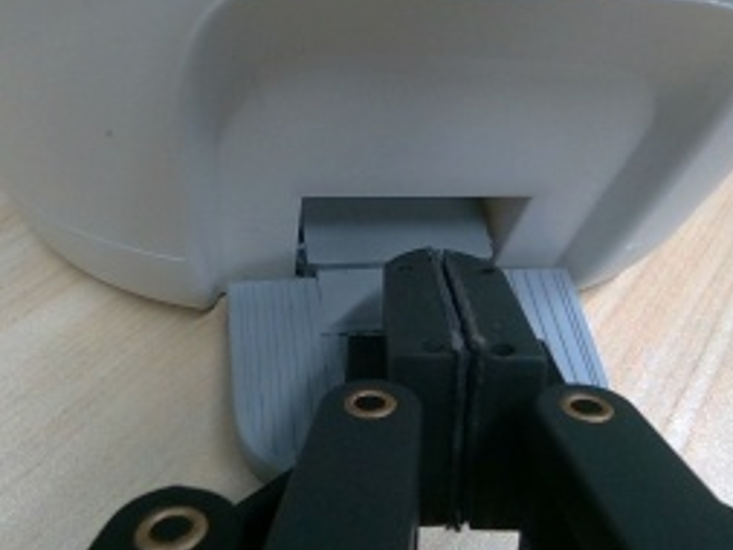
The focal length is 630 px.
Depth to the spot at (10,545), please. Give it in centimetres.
roughly 9.7 centimetres

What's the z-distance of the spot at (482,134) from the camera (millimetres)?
roughly 95 millimetres

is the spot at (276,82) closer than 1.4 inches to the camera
no

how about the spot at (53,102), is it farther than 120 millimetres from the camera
no

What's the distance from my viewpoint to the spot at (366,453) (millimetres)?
roughly 62 millimetres

